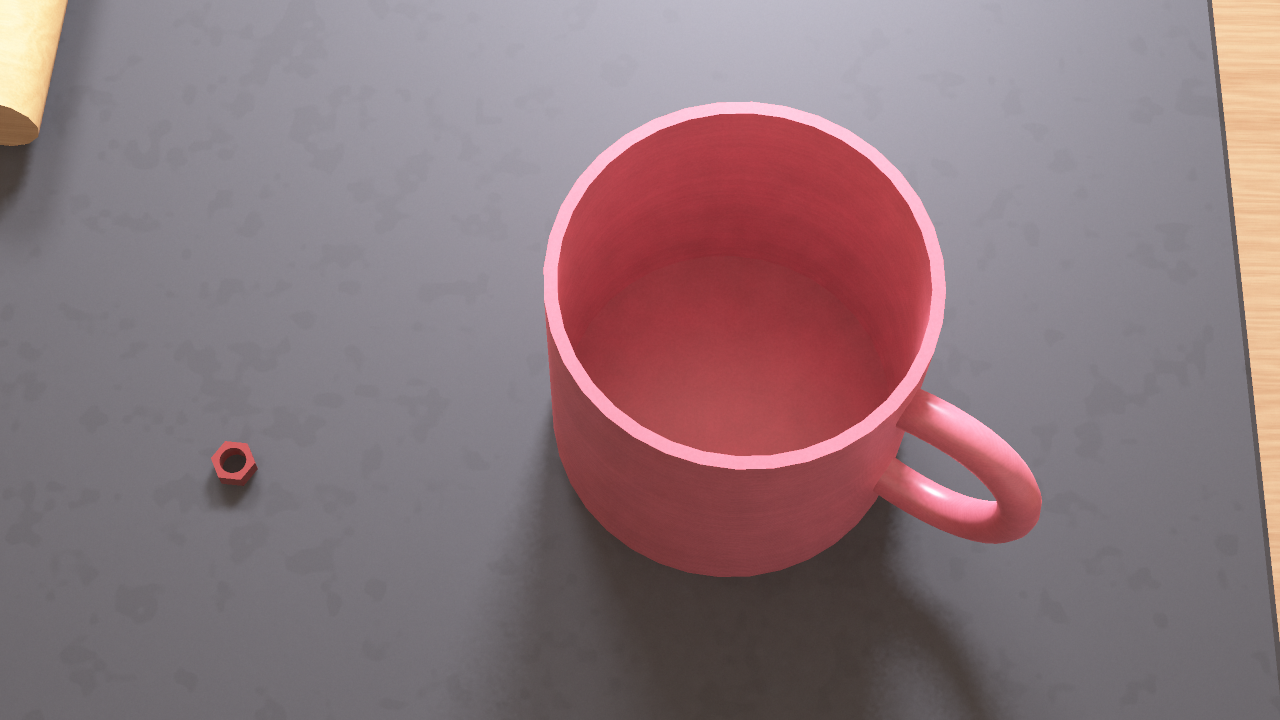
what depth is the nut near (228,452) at 53.8 centimeters.
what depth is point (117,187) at 56.8 centimeters.
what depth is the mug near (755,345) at 54.9 centimeters.
